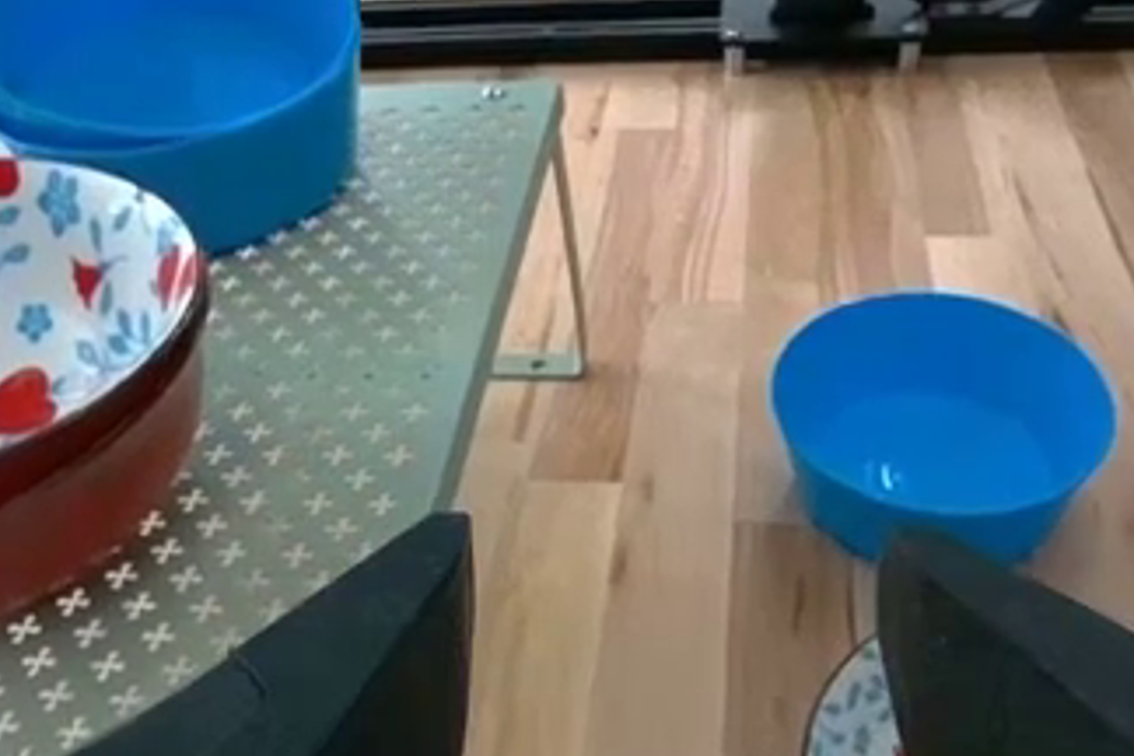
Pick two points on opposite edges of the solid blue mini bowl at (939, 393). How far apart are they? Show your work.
Actual span: about 11.9 cm
Edges: (777, 422), (1113, 430)
Apparent span = sqrt((1113 - 777)^2 + (430 - 422)^2) = 336 px
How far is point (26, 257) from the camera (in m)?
0.277
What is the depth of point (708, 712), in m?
0.373
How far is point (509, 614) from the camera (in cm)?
41.2
